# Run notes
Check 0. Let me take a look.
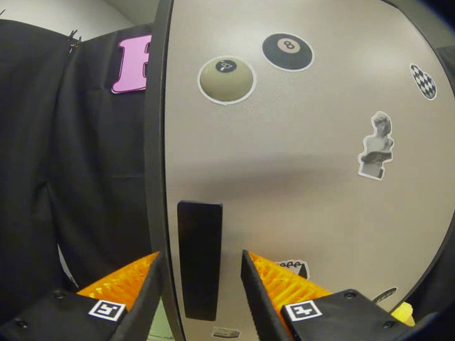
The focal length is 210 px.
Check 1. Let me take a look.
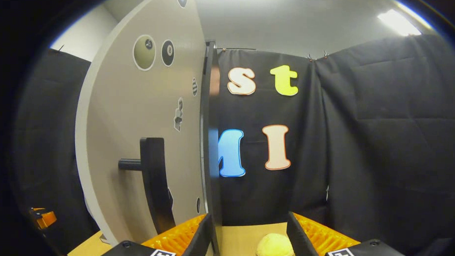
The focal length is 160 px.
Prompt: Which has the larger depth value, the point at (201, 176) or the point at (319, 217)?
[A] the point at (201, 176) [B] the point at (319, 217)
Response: [B] the point at (319, 217)

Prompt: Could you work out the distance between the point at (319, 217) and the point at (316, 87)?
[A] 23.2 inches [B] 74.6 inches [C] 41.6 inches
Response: [C] 41.6 inches

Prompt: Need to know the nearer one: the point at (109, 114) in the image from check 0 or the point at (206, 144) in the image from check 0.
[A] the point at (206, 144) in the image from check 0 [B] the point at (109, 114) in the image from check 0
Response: [A] the point at (206, 144) in the image from check 0

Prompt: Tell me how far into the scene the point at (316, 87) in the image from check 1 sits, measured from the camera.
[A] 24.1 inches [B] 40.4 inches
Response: [B] 40.4 inches

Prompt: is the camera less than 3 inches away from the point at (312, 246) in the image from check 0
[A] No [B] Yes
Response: [A] No

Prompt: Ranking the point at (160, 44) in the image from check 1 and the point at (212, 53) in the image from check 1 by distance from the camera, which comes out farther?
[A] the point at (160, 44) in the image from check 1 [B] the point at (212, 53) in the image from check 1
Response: [B] the point at (212, 53) in the image from check 1

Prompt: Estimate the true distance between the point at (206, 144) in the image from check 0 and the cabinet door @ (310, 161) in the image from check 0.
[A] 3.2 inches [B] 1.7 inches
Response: [A] 3.2 inches

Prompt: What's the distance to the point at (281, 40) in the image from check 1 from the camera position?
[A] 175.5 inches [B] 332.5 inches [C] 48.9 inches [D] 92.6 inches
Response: [C] 48.9 inches

